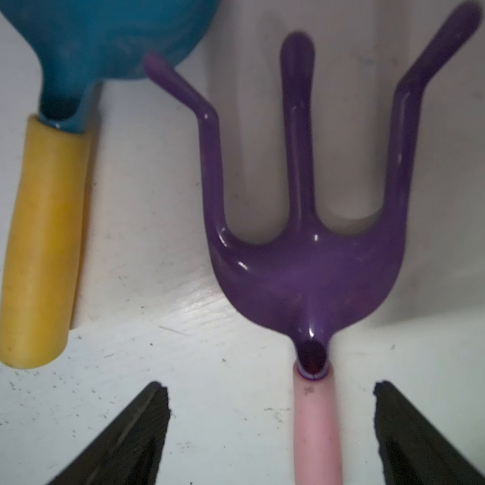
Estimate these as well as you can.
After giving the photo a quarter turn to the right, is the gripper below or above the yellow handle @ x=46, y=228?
below
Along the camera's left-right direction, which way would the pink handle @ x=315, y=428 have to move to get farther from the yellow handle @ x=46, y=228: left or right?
right
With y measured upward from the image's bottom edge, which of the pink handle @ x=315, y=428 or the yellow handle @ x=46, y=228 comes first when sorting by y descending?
the yellow handle
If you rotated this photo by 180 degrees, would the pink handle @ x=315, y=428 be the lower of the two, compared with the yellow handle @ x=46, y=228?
no
